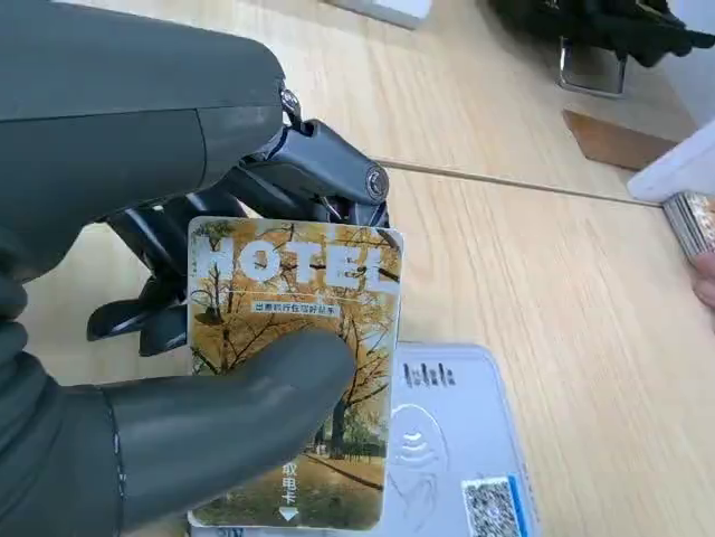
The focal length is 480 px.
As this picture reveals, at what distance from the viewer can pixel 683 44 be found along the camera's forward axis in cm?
39.1

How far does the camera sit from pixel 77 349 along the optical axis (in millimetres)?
155

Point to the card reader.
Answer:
[453,449]

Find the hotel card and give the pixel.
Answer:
(299,317)

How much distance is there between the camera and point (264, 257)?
0.123m

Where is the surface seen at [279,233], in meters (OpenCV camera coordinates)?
(-0.020, -0.009, 0.123)

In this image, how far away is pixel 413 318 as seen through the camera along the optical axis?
0.707ft

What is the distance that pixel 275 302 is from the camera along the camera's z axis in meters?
0.124

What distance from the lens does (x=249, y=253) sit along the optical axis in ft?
0.403

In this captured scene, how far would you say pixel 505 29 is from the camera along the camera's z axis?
16.11 inches

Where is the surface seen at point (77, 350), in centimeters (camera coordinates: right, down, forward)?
(-9.2, 2.7, 15.5)

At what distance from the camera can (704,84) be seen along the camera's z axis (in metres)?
0.497
